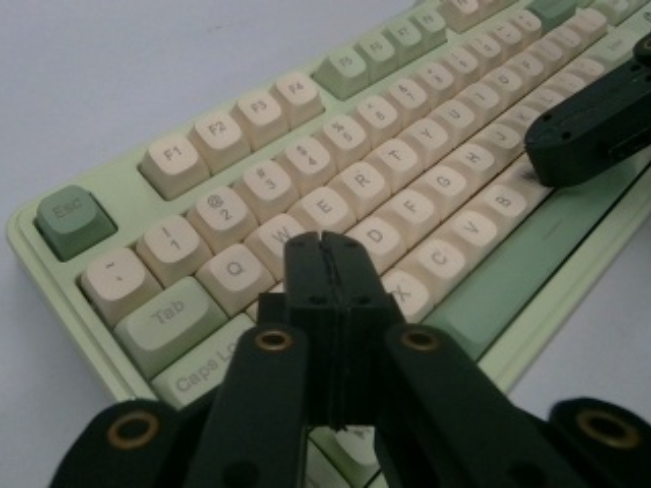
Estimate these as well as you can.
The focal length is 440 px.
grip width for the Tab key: 1.7 cm
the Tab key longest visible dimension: 2.6 cm
